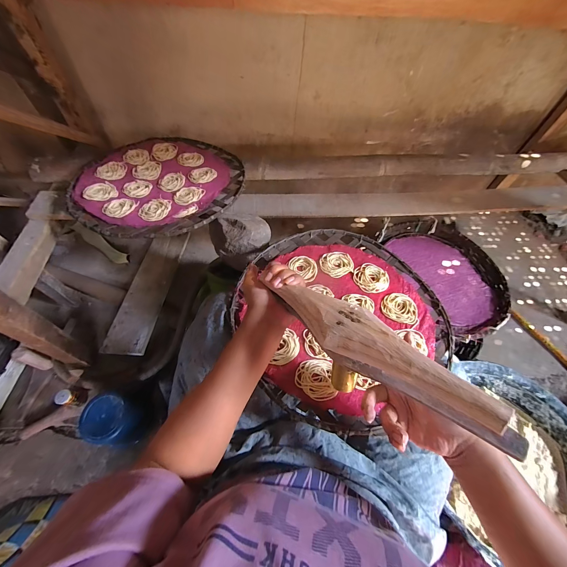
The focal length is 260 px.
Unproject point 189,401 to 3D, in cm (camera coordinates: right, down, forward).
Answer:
(-11.9, 14.9, 32.2)

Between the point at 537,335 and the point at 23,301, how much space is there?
4.865 ft

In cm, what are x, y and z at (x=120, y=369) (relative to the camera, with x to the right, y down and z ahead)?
(-48.5, 25.4, 75.8)

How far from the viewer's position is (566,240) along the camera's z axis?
117.9 centimetres

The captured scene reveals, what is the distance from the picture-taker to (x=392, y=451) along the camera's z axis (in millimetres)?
433

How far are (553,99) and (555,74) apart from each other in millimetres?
94

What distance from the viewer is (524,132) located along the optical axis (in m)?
1.012

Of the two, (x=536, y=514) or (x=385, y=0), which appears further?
(x=385, y=0)

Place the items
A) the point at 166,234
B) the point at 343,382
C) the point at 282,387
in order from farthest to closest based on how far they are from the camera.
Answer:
the point at 166,234, the point at 282,387, the point at 343,382

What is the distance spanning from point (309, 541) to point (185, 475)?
152mm

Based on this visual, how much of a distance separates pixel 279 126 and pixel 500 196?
764 millimetres

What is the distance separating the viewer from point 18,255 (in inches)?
23.05

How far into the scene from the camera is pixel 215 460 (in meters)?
0.315

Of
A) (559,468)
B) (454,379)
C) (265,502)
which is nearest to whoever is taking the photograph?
(454,379)

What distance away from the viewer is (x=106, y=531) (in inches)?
7.72

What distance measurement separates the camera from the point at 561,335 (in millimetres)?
921

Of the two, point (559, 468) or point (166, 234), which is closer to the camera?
point (166, 234)

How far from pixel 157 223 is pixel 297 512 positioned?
0.550m

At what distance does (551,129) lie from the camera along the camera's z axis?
97.1cm

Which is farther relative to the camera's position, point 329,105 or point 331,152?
point 331,152

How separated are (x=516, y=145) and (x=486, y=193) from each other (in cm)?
51.5

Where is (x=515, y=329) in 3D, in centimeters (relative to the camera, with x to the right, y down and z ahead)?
(83.3, 16.5, 91.7)

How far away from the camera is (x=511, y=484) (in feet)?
0.851
